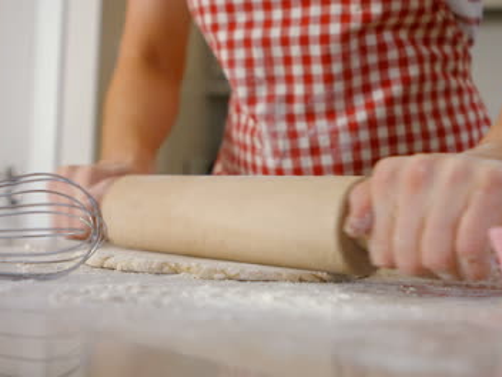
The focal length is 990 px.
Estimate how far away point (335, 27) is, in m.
1.042
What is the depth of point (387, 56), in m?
1.048
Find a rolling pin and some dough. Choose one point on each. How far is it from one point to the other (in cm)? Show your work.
Rolling pin: at (237, 219), depth: about 84.1 cm
Dough: at (198, 266), depth: about 81.2 cm
Offset in the image plane: about 4.9 cm
Depth offset = 84.1 - 81.2 = 2.9 cm
Distance = sqrt(offset in the image plane^2 + depth offset^2) = sqrt(4.9^2 + 2.9^2) = 5.7 cm
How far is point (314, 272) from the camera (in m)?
0.823
